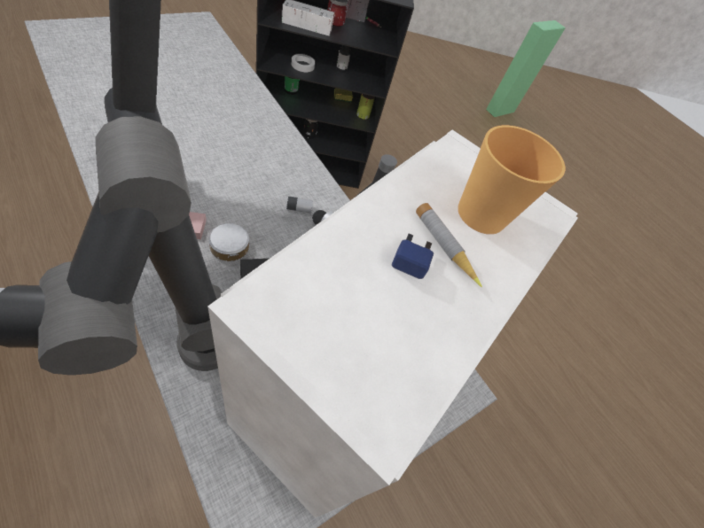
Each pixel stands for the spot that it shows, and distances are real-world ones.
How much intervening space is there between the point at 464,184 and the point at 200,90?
986 millimetres

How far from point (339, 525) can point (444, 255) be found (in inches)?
50.82

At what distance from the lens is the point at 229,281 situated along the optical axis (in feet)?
2.81

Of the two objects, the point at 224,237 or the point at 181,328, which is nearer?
the point at 181,328

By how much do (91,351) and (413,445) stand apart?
0.990 ft

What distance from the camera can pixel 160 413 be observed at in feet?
4.75

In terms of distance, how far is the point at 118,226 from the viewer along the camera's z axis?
1.230ft

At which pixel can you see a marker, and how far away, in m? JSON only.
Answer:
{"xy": [446, 239], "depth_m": 0.445}

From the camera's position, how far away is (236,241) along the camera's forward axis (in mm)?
875

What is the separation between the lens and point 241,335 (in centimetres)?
35.0

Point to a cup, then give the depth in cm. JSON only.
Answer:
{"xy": [504, 188], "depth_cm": 41.8}

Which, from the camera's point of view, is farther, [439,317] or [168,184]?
[439,317]

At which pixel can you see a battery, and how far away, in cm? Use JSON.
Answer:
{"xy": [299, 205], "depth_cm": 98.3}

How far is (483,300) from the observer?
0.43 meters

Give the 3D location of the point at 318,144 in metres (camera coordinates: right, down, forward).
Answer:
(-0.177, -0.642, 2.167)

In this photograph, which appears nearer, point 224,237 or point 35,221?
point 224,237

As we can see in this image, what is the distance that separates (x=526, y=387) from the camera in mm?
1815

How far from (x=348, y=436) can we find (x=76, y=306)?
0.883ft

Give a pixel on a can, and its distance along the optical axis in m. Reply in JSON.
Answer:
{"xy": [229, 242], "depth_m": 0.870}

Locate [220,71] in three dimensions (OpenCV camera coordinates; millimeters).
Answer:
(-416, -610, 1274)

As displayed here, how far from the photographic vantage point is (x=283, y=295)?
38.1 centimetres
